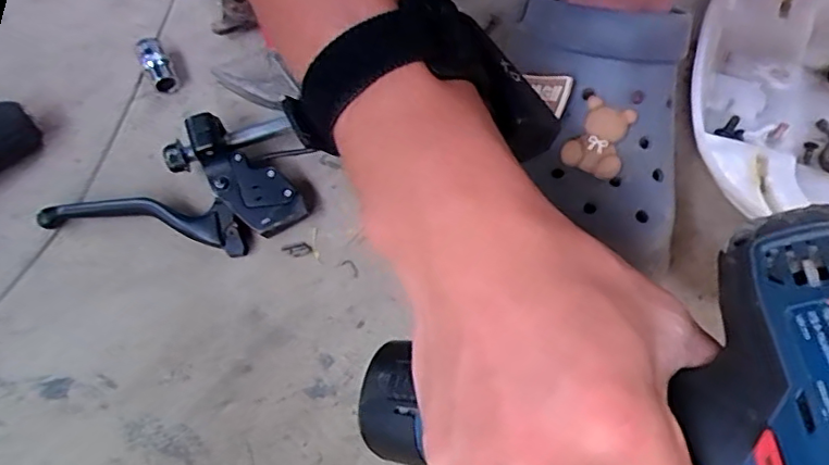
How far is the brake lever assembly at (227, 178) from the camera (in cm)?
39.0
